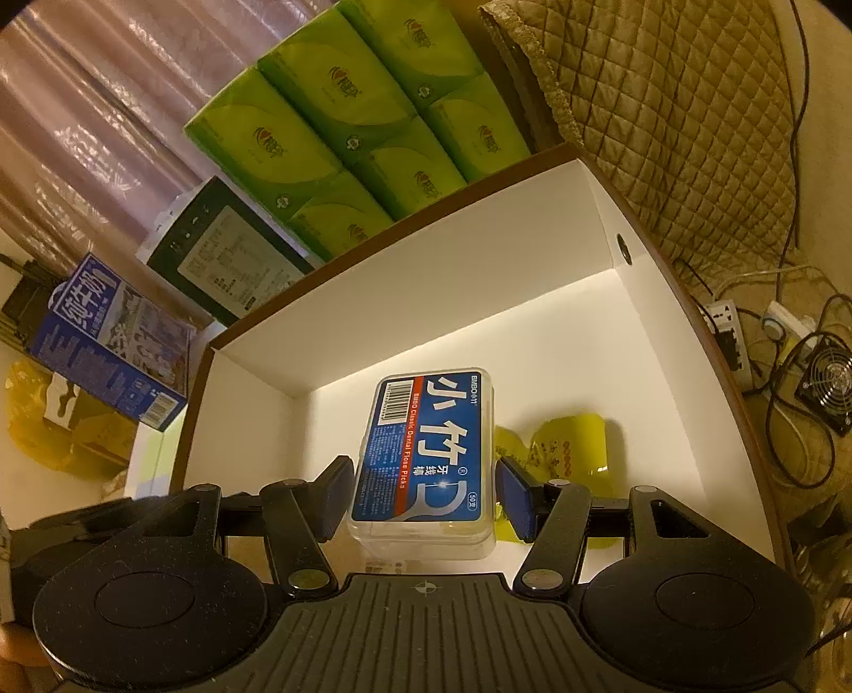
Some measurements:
Q1. Say the depth of the blue label at [421, 470]. Reply in plain English.
A1. In camera coordinates, the blue label at [421, 470] has a depth of 12.6 centimetres.

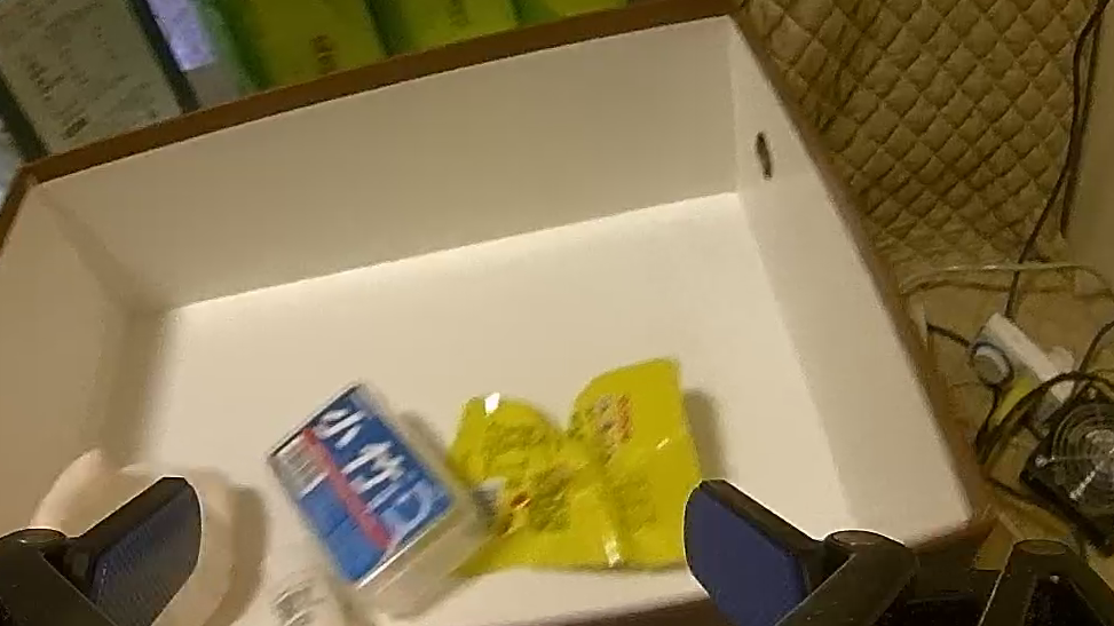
Q2. Say the depth of the blue label at [365, 493]. Reply in plain English.
A2. In camera coordinates, the blue label at [365, 493] has a depth of 30.6 centimetres.

